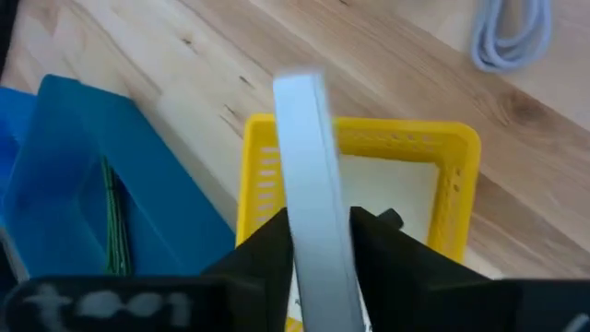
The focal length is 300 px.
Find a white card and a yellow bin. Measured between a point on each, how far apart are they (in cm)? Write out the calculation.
White card: at (309, 195), depth ≈ 8.3 cm
Yellow bin: at (406, 148), depth ≈ 15.1 cm
Offset across the image ≈ 5.5 cm
Depth offset = 15.1 - 8.3 = 6.8 cm
Total distance = √(offset across the image² + depth offset²) = √(5.5² + 6.8²) = 8.7 cm
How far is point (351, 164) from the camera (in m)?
0.191
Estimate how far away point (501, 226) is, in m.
0.159
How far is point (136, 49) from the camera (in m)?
0.296
